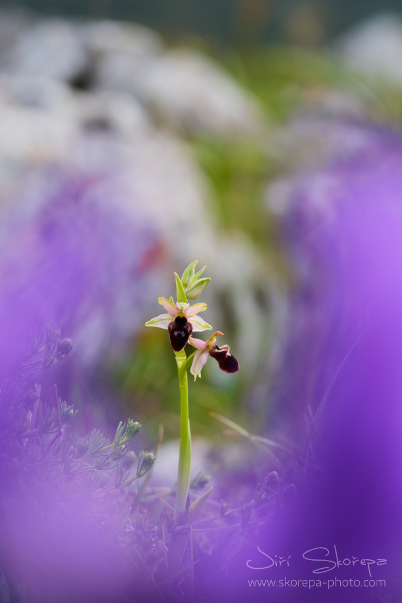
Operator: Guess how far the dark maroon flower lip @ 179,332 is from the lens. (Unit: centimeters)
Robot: 29.2
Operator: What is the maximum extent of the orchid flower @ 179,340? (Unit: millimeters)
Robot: 130
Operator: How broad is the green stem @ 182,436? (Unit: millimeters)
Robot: 4
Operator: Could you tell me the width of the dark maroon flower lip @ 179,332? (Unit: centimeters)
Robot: 1.0
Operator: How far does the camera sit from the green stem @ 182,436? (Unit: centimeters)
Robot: 29.0
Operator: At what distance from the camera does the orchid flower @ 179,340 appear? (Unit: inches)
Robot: 11.4
